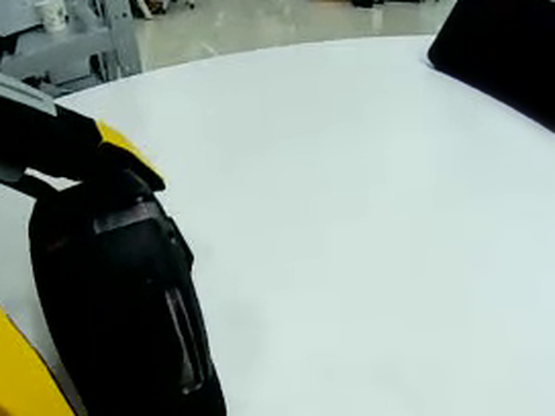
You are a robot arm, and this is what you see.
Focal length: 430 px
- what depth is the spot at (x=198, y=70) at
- 44.9 cm
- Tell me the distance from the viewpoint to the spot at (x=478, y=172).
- 30.0 cm
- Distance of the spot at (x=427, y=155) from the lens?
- 31.3 cm
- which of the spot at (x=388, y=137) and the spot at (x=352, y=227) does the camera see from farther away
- The spot at (x=388, y=137)
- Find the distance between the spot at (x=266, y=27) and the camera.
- 321.1 cm
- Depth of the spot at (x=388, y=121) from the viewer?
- 35.5 cm
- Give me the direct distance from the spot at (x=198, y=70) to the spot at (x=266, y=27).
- 303.6 cm
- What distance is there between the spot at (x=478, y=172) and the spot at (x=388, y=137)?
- 7.5 cm
